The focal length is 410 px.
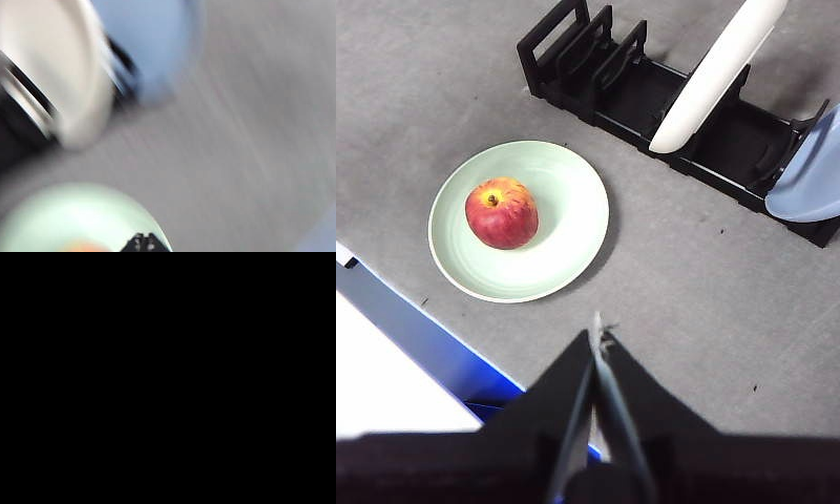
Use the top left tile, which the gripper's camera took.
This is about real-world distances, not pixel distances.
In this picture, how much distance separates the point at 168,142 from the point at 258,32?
12.82 inches

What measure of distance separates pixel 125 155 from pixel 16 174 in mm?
145

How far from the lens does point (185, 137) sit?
609 millimetres

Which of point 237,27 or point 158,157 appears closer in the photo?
point 158,157

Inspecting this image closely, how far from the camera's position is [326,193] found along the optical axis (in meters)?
0.596

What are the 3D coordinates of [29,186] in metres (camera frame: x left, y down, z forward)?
(0.174, 0.076, 0.510)

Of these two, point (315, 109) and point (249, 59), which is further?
point (249, 59)

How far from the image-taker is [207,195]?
0.553 metres

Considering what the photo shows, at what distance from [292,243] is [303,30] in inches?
17.80

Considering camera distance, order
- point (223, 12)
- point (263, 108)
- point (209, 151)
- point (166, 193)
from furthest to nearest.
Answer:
1. point (223, 12)
2. point (263, 108)
3. point (209, 151)
4. point (166, 193)

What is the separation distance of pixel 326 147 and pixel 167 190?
10.69 inches

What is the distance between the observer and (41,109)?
0.540 meters

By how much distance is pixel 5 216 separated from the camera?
478 millimetres

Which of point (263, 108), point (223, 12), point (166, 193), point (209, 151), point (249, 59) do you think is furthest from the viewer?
point (223, 12)

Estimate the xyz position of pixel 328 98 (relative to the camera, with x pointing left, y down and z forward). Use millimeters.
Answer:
(-268, -45, 723)

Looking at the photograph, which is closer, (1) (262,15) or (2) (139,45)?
(2) (139,45)

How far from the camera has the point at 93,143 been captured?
0.569m

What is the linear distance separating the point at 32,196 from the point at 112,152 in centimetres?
12.3

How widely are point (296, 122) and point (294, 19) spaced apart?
263 mm

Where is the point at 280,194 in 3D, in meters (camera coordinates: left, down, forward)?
(-0.155, 0.095, 0.578)

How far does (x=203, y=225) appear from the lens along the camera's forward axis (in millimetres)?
523

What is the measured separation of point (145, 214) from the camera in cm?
51.4

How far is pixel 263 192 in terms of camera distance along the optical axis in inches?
22.62
